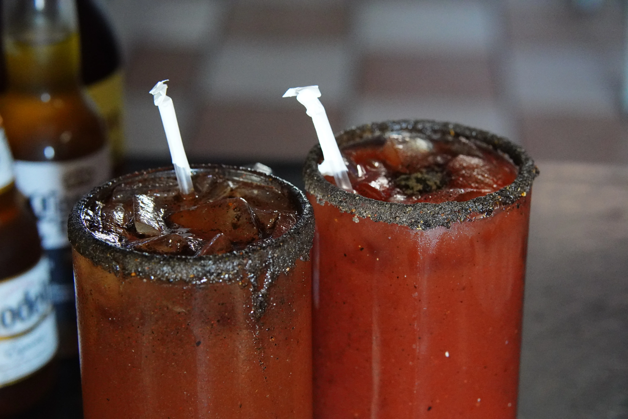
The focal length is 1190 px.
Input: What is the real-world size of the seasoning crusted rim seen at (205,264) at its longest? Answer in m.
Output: 0.089 m.
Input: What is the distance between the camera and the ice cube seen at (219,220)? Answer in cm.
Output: 46.8 cm.
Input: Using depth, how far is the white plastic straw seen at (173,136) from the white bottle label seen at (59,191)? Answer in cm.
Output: 17.9 cm.
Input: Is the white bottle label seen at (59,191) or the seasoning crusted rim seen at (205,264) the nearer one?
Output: The seasoning crusted rim.
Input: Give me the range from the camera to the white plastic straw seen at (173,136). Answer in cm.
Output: 48.7 cm.
